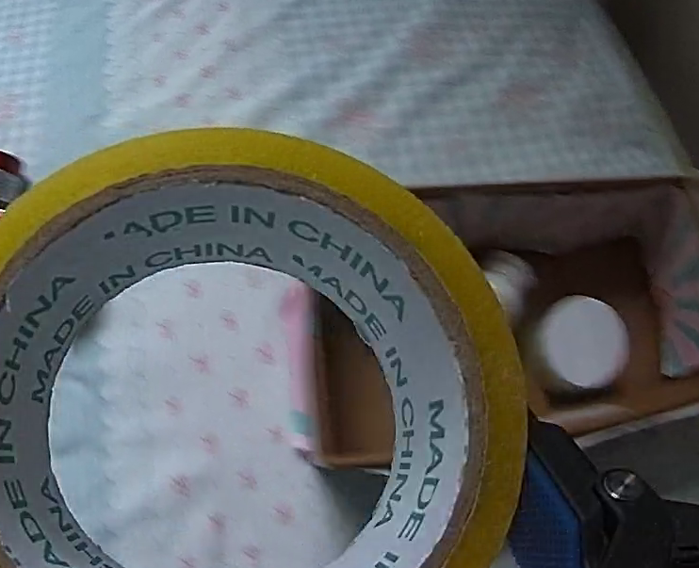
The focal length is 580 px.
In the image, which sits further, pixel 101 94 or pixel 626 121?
pixel 626 121

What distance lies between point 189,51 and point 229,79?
0.186 feet

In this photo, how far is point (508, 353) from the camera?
0.094 metres

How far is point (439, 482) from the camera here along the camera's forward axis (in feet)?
0.304

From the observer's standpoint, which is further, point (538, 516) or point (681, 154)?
point (681, 154)

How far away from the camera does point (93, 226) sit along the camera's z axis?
8.3cm

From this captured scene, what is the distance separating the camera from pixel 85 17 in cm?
52.5

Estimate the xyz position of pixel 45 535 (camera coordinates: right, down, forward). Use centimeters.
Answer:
(-4.8, 4.5, 8.2)

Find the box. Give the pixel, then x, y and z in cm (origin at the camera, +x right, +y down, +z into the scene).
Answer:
[685, 292], at (27.6, 1.7, 41.6)

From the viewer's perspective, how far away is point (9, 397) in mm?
83

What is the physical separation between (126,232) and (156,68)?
492mm

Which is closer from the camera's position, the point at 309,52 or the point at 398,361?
the point at 398,361

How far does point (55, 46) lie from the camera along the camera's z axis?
51.0 centimetres

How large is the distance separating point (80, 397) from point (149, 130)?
246 millimetres

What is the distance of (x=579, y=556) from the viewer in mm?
74

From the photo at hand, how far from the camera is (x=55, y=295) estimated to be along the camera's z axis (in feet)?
0.281

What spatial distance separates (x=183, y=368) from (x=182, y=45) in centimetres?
32.0

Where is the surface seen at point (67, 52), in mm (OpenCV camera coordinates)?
(-284, -236, 509)
